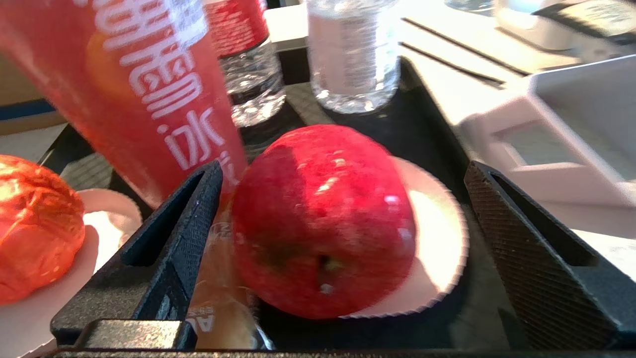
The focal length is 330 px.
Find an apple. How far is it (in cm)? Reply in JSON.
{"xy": [323, 230], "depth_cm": 10.7}
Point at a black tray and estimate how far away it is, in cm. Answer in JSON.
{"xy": [471, 322], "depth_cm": 14.5}
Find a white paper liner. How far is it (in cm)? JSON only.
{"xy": [431, 281], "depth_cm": 14.8}
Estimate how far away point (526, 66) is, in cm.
29.9
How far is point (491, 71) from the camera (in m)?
0.300
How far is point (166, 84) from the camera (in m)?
0.125
